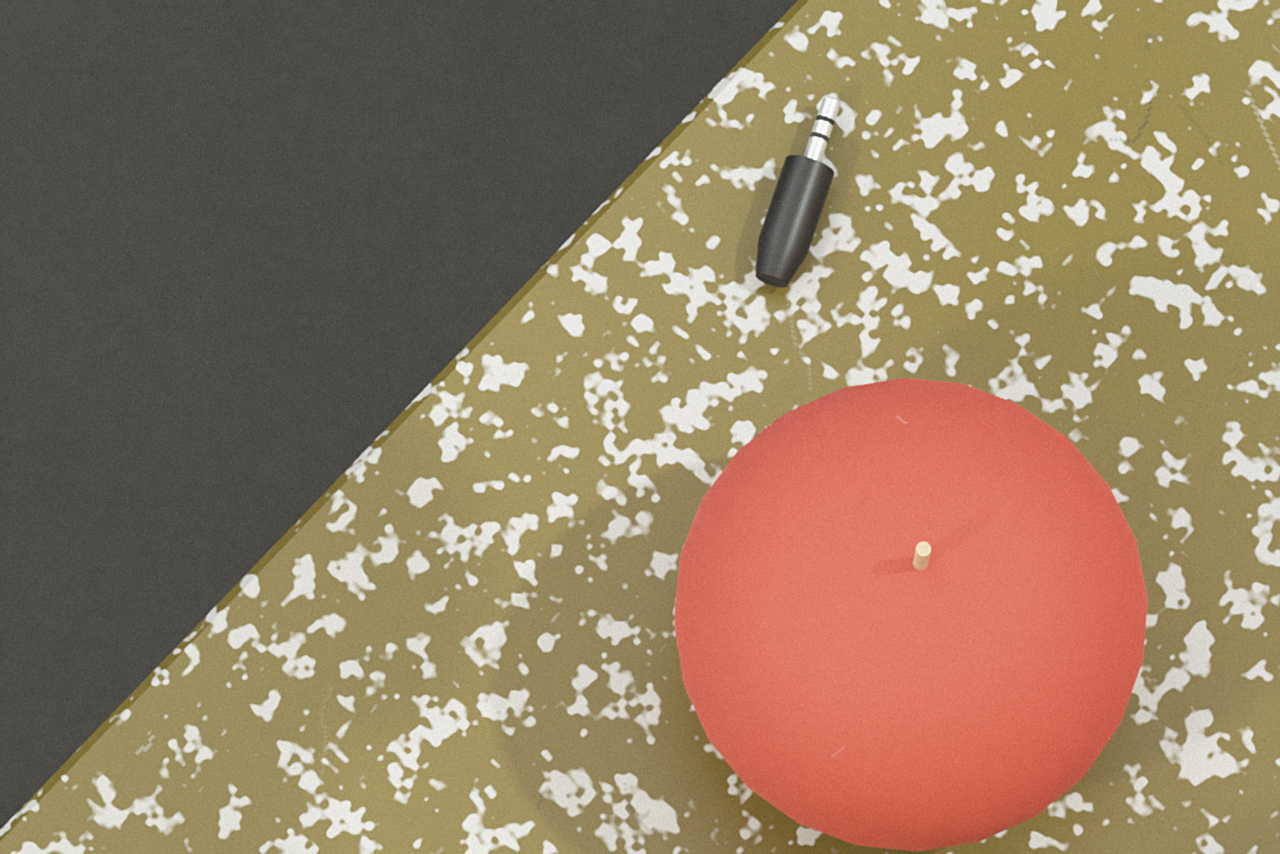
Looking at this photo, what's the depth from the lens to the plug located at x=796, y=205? The z-distance from the camera to the plug located at x=796, y=205 is 912 millimetres.
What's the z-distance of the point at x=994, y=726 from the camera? The range from the camera to the point at x=994, y=726 is 827 millimetres.
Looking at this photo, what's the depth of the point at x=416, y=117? The camera's distance to the point at x=416, y=117 comes out to 1886 millimetres.
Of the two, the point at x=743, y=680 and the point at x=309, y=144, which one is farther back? Of the point at x=743, y=680 and the point at x=309, y=144, the camera is farther from the point at x=309, y=144.
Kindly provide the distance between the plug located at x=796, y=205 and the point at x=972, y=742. The distance of the plug located at x=796, y=205 from the point at x=972, y=742 is about 130 millimetres.
